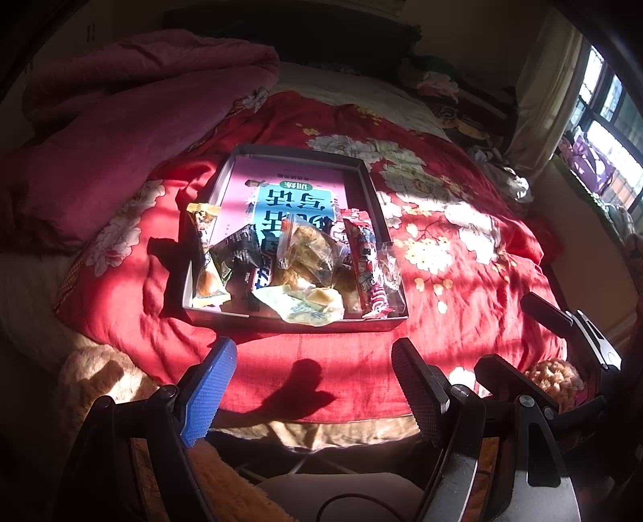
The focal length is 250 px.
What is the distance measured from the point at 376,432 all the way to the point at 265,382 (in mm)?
156

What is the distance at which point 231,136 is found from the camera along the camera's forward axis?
42.5 centimetres

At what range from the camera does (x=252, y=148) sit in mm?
380

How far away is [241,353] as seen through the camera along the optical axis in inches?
8.86

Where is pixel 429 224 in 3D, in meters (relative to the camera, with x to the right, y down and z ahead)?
(0.185, -0.083, 0.372)

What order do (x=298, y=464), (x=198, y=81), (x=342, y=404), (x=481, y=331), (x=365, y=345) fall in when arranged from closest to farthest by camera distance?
(x=342, y=404) → (x=365, y=345) → (x=481, y=331) → (x=298, y=464) → (x=198, y=81)

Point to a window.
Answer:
(606, 132)

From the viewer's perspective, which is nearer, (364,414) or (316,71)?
(364,414)

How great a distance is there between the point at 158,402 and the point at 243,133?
517mm

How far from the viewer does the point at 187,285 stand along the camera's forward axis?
22.0 cm

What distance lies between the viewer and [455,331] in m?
0.28

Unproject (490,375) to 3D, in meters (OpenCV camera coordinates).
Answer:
(0.090, 0.052, 0.098)

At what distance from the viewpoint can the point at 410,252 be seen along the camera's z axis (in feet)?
1.10

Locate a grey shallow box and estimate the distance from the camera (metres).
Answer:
[364, 177], 0.398 metres

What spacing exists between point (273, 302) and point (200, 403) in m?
0.15

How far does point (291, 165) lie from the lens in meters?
0.40

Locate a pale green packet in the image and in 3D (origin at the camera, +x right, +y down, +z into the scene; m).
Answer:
(305, 305), at (-0.010, 0.028, 0.231)

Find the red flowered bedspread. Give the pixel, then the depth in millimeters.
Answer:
(461,256), 357 millimeters

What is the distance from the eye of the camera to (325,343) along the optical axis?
9.67 inches

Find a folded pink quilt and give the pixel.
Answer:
(121, 121)

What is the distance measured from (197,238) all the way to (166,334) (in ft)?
0.34

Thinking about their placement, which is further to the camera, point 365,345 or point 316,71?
point 316,71

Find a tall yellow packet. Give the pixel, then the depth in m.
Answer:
(205,249), 0.226 m
